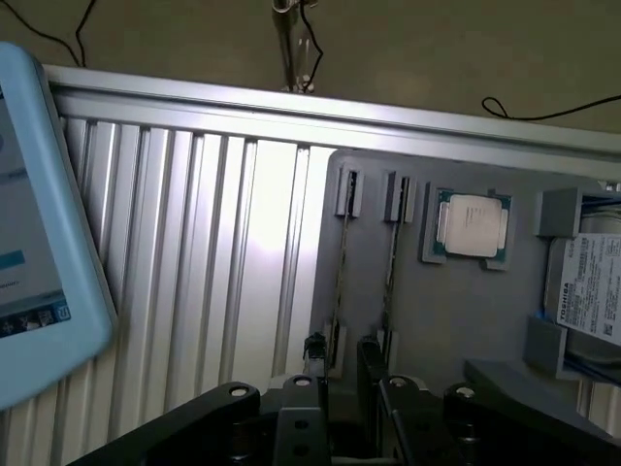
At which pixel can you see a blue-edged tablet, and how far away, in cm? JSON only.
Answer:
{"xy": [39, 223], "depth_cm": 24.1}

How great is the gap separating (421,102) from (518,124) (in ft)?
2.950

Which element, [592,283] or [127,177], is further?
[127,177]

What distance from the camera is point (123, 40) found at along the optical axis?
1088 millimetres

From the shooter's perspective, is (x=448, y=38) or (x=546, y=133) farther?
(x=448, y=38)

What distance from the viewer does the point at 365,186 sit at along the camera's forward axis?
27.9 cm

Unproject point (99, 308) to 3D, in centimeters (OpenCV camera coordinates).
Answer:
(-13.7, 4.6, 24.7)

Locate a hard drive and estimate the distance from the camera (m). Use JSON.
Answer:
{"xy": [593, 296], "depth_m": 0.228}

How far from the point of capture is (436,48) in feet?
3.653

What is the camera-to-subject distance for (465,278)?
0.920 feet

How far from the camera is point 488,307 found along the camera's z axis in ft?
0.921

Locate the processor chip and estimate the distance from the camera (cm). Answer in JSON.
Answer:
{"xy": [472, 223], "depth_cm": 26.7}

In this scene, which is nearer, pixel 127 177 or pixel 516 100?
pixel 127 177

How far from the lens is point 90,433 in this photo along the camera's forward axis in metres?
0.282

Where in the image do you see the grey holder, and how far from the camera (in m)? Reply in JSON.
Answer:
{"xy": [456, 311], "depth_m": 0.280}

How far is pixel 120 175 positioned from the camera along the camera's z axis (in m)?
0.279

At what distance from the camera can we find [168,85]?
0.907ft

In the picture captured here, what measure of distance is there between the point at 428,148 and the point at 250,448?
244mm

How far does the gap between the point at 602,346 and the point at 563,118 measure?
3.784 ft

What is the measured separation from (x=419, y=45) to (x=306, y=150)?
3.340 ft

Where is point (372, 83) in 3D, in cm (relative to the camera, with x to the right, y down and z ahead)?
(18.1, -44.6, 110.7)
